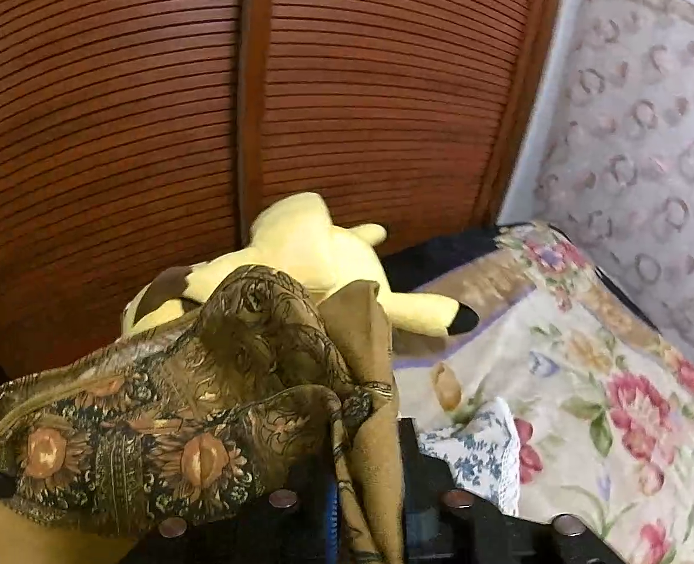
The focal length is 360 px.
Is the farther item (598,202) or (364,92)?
(598,202)

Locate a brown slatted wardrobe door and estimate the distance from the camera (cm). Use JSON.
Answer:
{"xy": [137, 142], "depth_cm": 56.1}

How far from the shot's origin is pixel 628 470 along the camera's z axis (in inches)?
17.87

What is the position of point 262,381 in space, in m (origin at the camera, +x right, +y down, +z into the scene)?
(-0.032, 0.037, 0.132)

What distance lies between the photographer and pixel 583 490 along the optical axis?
43.2 cm

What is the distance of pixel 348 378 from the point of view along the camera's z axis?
111 mm

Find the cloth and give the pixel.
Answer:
(185,424)

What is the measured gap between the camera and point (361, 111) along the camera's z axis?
0.700 m

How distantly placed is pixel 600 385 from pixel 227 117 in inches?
36.25

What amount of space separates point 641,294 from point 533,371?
1164mm

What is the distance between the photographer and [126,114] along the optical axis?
520 millimetres

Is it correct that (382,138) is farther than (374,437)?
Yes

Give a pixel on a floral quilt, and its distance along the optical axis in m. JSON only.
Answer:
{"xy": [607, 407], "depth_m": 0.569}

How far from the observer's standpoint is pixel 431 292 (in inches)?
28.54

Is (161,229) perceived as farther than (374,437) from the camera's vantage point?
Yes

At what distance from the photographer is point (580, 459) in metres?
0.478

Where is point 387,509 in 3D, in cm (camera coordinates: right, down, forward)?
(0.8, 4.9, 6.8)

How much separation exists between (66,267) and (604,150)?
78.49 inches

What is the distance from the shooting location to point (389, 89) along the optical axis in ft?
2.275

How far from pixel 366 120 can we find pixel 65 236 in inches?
25.68
